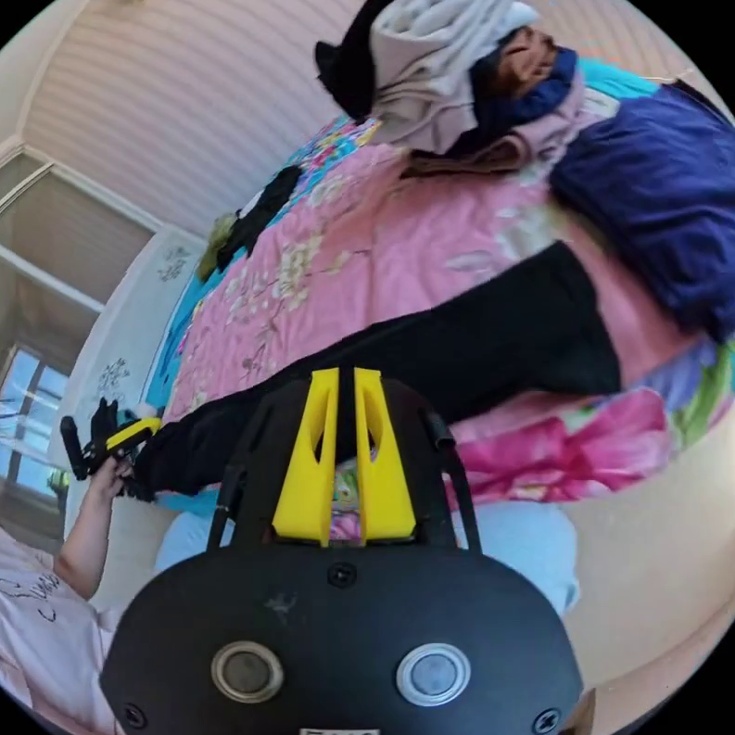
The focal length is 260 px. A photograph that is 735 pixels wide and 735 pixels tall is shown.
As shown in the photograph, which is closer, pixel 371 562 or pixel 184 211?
pixel 371 562

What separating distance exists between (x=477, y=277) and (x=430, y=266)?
0.070 m

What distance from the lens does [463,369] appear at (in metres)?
0.235

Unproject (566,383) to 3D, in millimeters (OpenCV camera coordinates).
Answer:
(163, 12, 178)

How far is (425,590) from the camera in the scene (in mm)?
40

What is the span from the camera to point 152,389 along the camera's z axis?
1.174m

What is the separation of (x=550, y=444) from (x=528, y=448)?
0.019m

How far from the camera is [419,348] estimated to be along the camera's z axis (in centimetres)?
26.6

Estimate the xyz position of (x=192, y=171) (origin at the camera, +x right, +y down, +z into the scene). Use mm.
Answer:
(-1320, -1543, 1377)

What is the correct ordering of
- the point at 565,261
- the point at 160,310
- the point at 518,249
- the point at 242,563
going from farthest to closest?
the point at 160,310 > the point at 518,249 > the point at 565,261 > the point at 242,563

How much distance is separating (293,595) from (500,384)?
222 millimetres

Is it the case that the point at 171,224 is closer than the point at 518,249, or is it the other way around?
the point at 518,249

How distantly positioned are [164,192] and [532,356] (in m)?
2.568

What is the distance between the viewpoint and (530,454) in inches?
7.74

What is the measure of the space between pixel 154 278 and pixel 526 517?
220.9 centimetres

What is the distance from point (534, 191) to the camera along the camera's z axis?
25.8 centimetres

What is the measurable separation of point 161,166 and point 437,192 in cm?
229.4

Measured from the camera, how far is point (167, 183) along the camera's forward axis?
136.0 centimetres

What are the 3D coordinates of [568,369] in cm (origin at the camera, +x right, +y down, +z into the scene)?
(16.6, 0.1, 17.9)

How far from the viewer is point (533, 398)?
7.94 inches

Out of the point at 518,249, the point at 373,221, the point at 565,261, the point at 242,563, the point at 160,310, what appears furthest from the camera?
the point at 160,310

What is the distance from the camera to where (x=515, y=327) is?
21.5 centimetres

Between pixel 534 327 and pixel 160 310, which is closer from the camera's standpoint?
pixel 534 327
